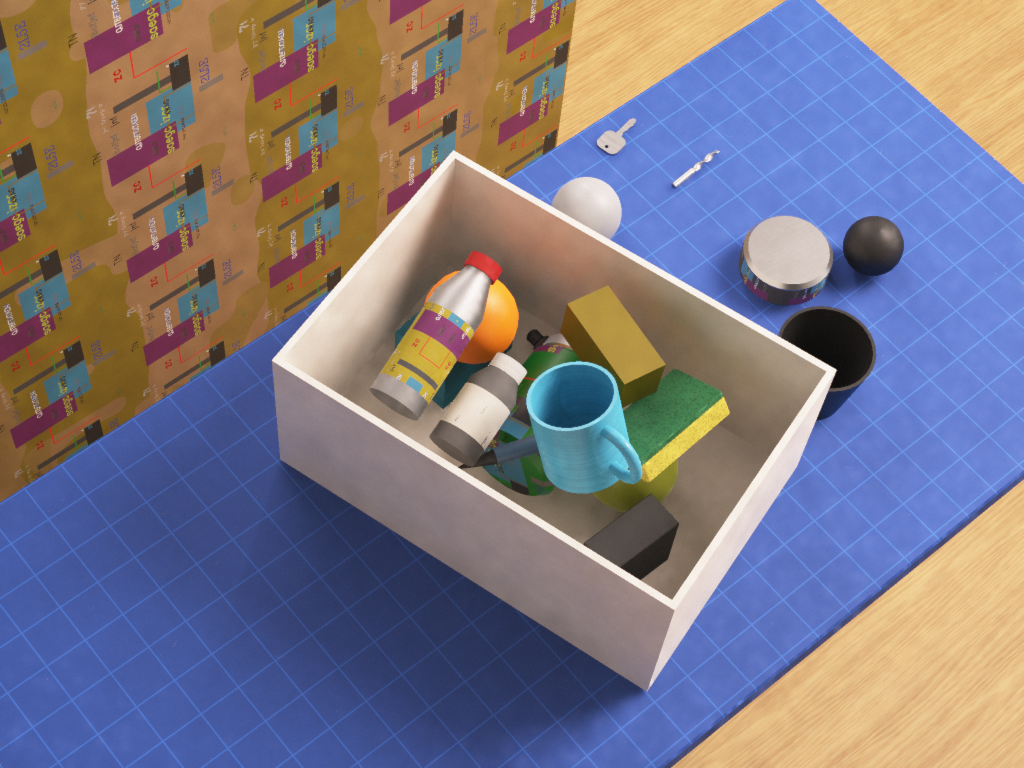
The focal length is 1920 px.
Input: Tell me whether the key seen at (614, 139) is closer to the camera than the box seen at (637, 538). Write 1 for yes and 0 for no.
Output: 0
Input: Tell me whether the bottle seen at (436, 338) is closer to the camera than the spot at (208, 359). Write 1 for yes and 0 for no.
Output: 1
Input: Between the bottle seen at (436, 338) and the box seen at (637, 538), how far is it? (Unit: metres)
Output: 0.24 m.
Input: Camera-to-ball seen at (590, 205) range? (Unit: metres)
Output: 1.78 m.
Input: What's the camera depth reading for the spot at (347, 659)? (Unit: metres)
Output: 1.61 m.
